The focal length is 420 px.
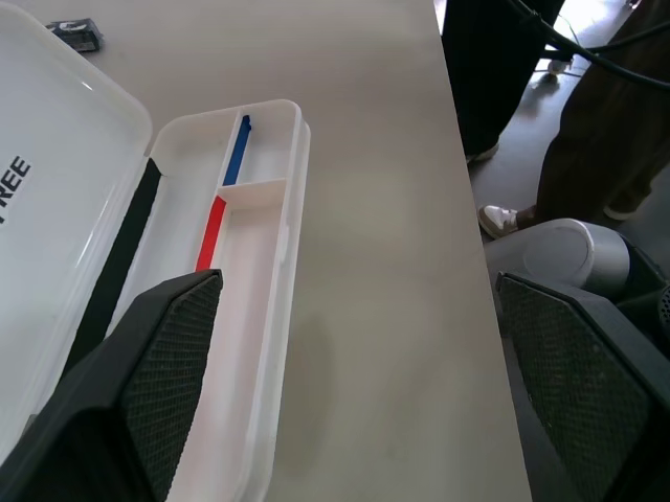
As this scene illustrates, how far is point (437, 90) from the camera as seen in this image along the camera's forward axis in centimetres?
29.8

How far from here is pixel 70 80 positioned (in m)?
0.171

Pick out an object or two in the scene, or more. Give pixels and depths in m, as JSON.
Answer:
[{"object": "shoe", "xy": [504, 218], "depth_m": 1.085}]

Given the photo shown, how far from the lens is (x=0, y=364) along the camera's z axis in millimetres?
133

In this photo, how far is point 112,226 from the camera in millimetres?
179

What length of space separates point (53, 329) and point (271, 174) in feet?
0.399

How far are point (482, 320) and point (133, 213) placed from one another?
0.172m

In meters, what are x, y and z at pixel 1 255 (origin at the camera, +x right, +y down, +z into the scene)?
(-0.112, 0.001, 0.137)

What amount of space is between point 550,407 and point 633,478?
0.020 meters

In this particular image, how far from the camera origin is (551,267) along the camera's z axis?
0.380 meters

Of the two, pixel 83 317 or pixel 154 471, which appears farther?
pixel 83 317

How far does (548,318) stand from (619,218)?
1.186m

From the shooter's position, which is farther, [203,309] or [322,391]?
[322,391]

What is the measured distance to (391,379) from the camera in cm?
17.2

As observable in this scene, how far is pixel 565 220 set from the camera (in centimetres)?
40.5

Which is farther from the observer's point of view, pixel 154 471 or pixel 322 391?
pixel 322 391

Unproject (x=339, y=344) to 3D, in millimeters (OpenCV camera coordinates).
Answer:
(2, 40, 180)

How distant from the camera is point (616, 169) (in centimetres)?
87.5
